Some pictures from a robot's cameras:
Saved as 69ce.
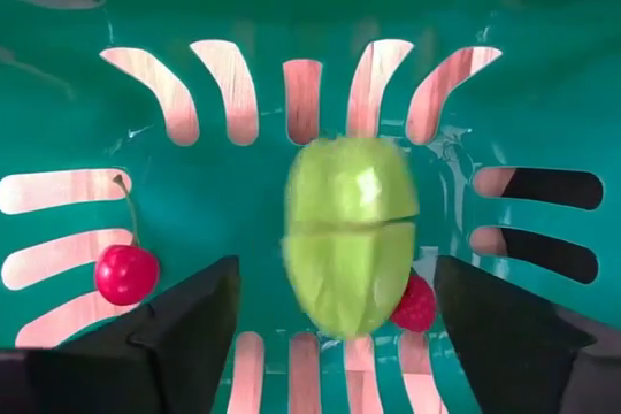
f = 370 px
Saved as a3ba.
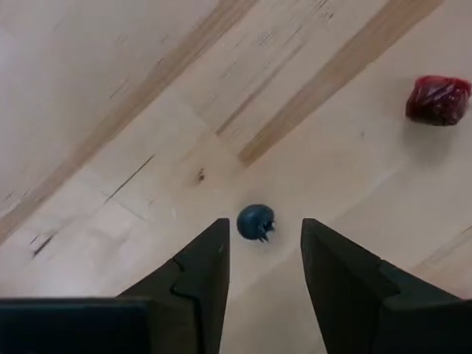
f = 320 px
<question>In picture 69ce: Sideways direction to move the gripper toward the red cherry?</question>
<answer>left</answer>
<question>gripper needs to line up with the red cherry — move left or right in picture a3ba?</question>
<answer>right</answer>
